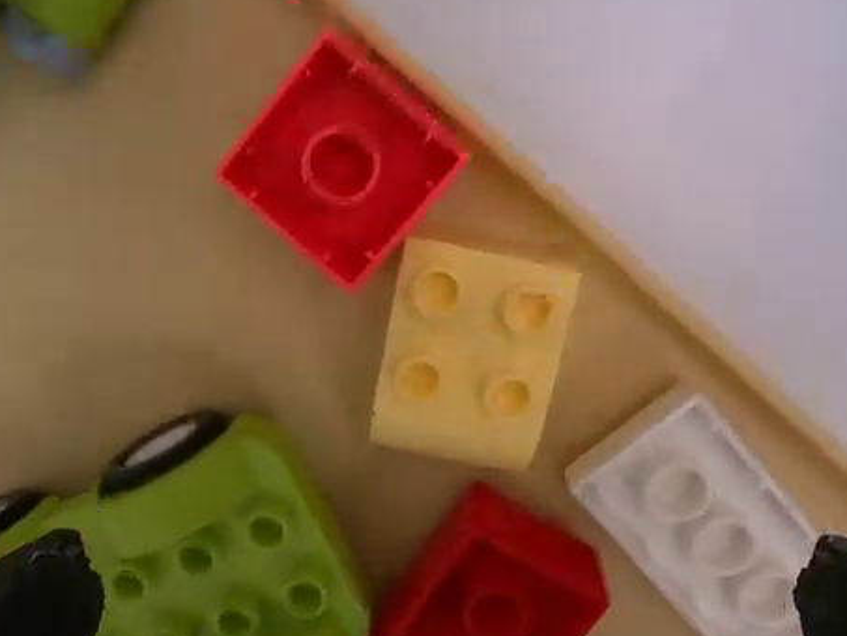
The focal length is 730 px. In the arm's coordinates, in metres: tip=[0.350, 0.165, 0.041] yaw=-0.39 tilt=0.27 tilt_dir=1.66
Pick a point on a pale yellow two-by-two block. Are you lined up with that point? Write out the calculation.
Pale yellow two-by-two block: at (473, 352)
Spot straight below the gripper: (474, 443)
Gap right in the image: about 0.000 m
Gap up in the image: about 0.018 m
Image right, in the arm's axes = (cos(yaw), sin(yaw)) = (cos(-0.39), sin(-0.39)) = (0.925, -0.380)
Image up, in the arm's axes = (-sin(yaw), cos(yaw)) = (0.380, 0.925)
Move = gap right * image right + gap up * image up = 0.000 * (0.925, -0.380) + 0.018 * (0.380, 0.925) = (0.007, 0.017) m
Goal = tip + move = (0.350, 0.165) + (0.007, 0.017) = (0.357, 0.182) m
Length of the move = sqrt(0.007^2 + 0.017^2) = 0.018 m
Lined up (within 0.02 m)? 0.018 < 0.02, so yes
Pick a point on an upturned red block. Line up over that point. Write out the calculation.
Upturned red block: at (344, 161)
Spot straight below the gripper: (474, 443)
Gap right in the image: about -0.023 m
Gap up in the image: about 0.052 m
Image right, in the arm's axes = (cos(yaw), sin(yaw)) = (cos(-0.39), sin(-0.39)) = (0.925, -0.380)
Image up, in the arm's axes = (-sin(yaw), cos(yaw)) = (0.380, 0.925)
Move = gap right * image right + gap up * image up = -0.023 * (0.925, -0.380) + 0.052 * (0.380, 0.925) = (-0.002, 0.057) m
Goal = tip + move = (0.350, 0.165) + (-0.002, 0.057) = (0.348, 0.222) m
Length of the move = sqrt((-0.002)^2 + 0.057^2) = 0.057 m
Lined up already (within 0.02 m)? 0.057 >= 0.02, so no
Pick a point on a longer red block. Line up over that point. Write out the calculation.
Longer red block: at (473, 627)
Spot straight below the gripper: (474, 443)
Gap right in the image: about 0.000 m
Gap up in the image: about -0.039 m
Image right, in the arm's axes = (cos(yaw), sin(yaw)) = (cos(-0.39), sin(-0.39)) = (0.925, -0.380)
Image up, in the arm's axes = (-sin(yaw), cos(yaw)) = (0.380, 0.925)
Move = gap right * image right + gap up * image up = 0.000 * (0.925, -0.380) + (-0.039) * (0.380, 0.925) = (-0.015, -0.036) m
Goal = tip + move = (0.350, 0.165) + (-0.015, -0.036) = (0.335, 0.129) m
Length of the move = sqrt((-0.015)^2 + (-0.036)^2) = 0.039 m
Lined up already (within 0.02 m)? 0.039 >= 0.02, so no
